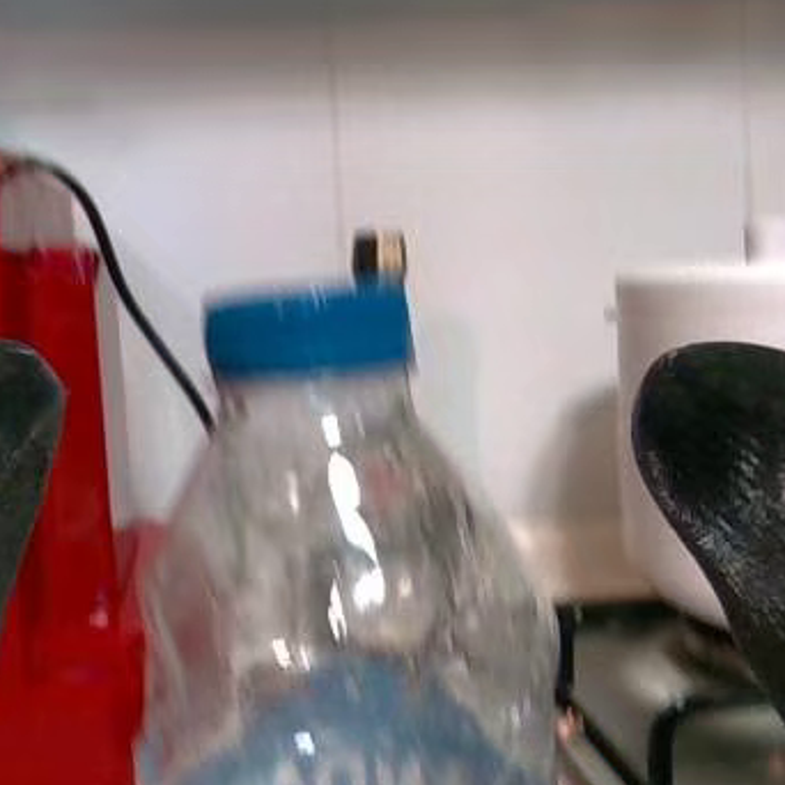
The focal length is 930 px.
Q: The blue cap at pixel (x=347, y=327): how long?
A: 2.9 cm
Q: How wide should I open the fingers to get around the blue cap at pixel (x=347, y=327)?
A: 1.1 cm
